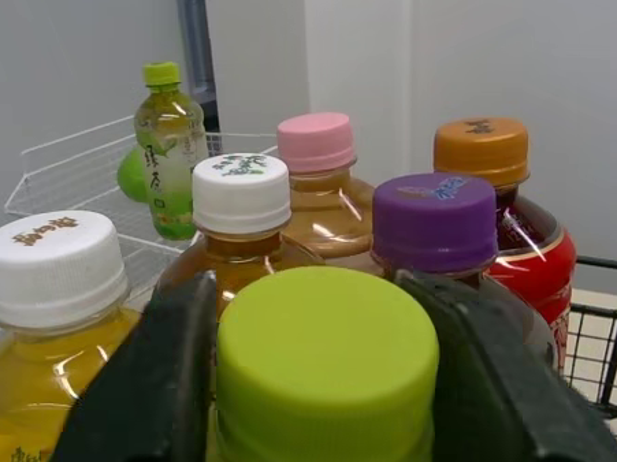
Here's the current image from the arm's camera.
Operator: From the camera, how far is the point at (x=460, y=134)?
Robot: 17.7 cm
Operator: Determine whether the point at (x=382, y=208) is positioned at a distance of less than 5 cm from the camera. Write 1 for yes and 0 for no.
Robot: 0
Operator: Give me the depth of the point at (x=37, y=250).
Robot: 10.9 cm
